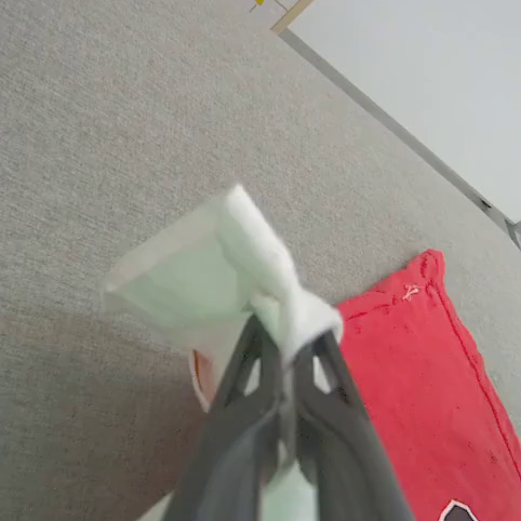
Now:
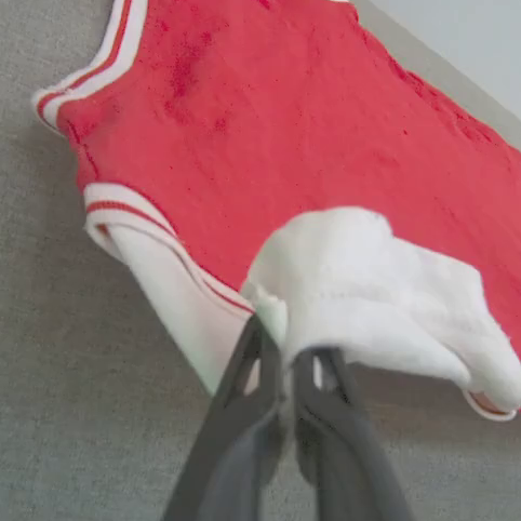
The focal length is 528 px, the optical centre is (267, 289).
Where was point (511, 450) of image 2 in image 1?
out of view
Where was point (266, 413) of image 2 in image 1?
on the gripper
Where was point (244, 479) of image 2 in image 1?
on the gripper
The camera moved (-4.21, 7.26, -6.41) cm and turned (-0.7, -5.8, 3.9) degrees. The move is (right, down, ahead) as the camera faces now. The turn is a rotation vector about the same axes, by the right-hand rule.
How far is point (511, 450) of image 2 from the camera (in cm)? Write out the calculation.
Match in image 1: out of view, so can't triangulate
Depth by eye ≈ 34.0 cm
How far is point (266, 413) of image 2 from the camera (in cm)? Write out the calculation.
Match in image 1: it moves with the camera, so can't triangulate
Depth by eye ≈ 8.0 cm
